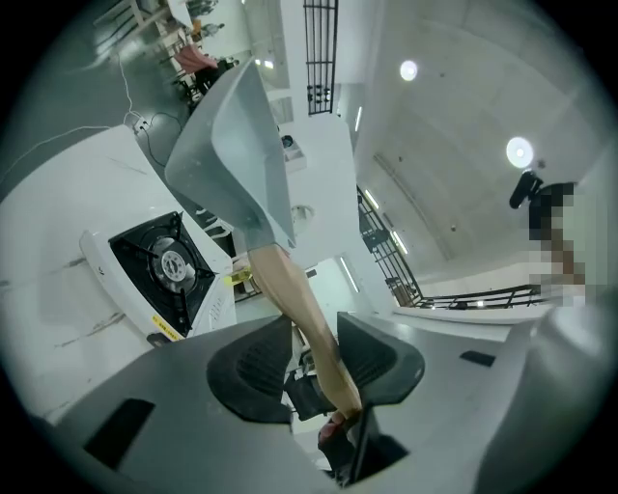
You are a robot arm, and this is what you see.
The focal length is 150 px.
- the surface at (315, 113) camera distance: 3.57 m.
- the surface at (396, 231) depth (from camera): 6.81 m.
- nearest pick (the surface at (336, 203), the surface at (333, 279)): The surface at (336, 203).
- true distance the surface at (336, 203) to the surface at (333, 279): 2.91 m.
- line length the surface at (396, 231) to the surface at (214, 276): 7.93 m.
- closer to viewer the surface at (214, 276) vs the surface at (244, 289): The surface at (214, 276).
